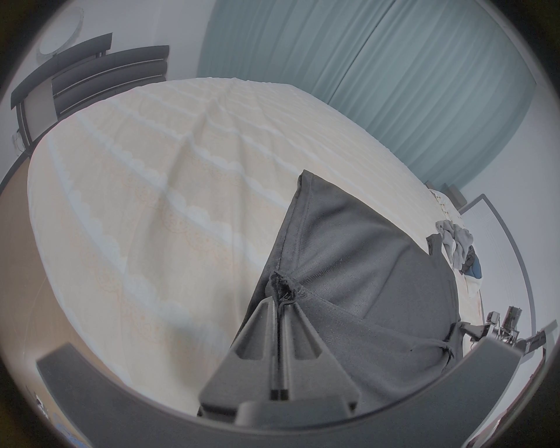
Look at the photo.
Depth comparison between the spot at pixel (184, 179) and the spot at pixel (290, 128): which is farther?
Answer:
spot at pixel (290, 128)
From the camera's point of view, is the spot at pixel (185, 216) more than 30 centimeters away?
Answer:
nope
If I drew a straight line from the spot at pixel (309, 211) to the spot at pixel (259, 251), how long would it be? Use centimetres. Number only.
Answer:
8.1
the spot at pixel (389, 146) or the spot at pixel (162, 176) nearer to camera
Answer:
spot at pixel (162, 176)
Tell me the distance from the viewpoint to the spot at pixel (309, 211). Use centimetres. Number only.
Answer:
18.0
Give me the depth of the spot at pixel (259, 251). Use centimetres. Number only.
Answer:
13.7
